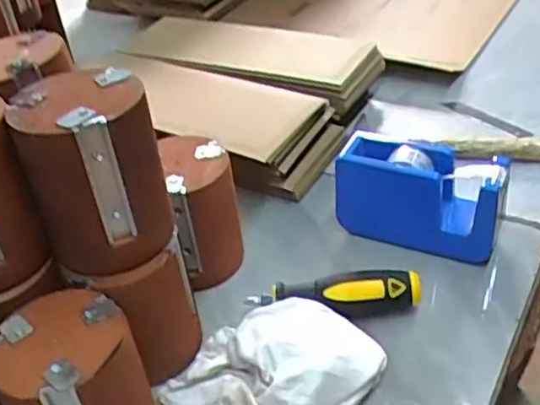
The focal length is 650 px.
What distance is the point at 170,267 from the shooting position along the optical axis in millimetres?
418

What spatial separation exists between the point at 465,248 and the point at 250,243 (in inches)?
6.87

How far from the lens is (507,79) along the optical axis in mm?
726

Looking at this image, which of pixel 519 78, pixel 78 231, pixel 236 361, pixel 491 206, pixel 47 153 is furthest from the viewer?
pixel 519 78

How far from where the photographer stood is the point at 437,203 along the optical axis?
20.15 inches

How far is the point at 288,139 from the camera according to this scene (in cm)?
66.2

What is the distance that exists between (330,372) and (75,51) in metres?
0.81

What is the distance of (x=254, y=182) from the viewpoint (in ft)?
1.95

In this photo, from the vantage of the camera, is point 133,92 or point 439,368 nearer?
point 133,92

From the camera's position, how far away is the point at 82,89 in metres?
0.37

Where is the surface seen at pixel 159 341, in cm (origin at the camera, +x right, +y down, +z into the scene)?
(-7.3, 9.2, 43.4)

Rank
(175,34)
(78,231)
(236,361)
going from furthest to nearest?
(175,34) → (236,361) → (78,231)

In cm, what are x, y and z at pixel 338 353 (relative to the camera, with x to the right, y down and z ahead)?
(4.4, 9.6, 41.8)

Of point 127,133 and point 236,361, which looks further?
point 236,361

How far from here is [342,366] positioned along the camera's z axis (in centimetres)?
40.9

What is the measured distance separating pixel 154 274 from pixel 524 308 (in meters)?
0.27

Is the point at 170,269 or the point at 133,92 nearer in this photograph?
the point at 133,92

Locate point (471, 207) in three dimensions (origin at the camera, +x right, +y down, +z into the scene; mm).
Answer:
(162, 4, 527)

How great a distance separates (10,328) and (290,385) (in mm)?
169

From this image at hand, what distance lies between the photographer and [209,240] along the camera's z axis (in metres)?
0.50

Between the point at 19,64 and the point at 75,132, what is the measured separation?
10.0 cm

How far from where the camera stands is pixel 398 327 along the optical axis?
46.9 cm

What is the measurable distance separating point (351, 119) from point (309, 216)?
174 mm
